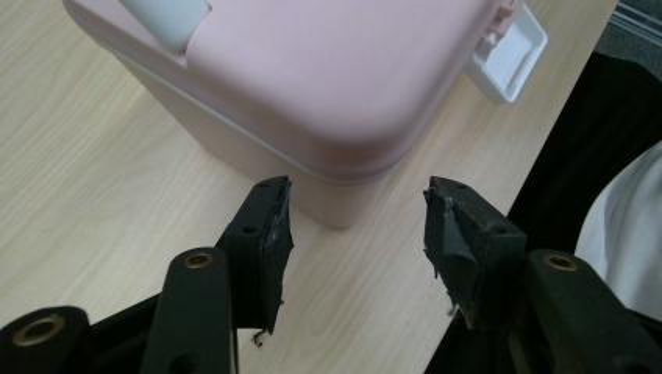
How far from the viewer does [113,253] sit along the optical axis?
0.24 meters

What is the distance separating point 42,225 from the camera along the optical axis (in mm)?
244

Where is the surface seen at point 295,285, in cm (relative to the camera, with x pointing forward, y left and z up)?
(23.3, 2.4, -6.8)

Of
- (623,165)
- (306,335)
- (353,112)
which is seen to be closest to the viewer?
(353,112)

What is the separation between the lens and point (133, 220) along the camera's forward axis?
245mm

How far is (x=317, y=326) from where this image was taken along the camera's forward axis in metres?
0.23

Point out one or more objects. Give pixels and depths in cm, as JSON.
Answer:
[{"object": "box", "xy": [313, 70], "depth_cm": 11.4}]

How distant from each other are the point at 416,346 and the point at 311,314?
0.235ft

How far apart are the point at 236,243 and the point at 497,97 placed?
0.472 ft

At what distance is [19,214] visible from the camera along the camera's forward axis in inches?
9.72

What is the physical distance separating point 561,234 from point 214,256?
31.6 cm

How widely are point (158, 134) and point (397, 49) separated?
0.711 ft

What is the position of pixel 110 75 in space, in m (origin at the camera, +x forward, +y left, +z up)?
(0.281, 0.184, 0.093)

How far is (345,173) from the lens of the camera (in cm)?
12.0

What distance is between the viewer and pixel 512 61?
0.16 meters

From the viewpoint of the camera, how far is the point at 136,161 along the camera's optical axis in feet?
0.85

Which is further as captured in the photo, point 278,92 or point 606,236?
point 606,236

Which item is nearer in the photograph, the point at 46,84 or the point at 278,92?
the point at 278,92
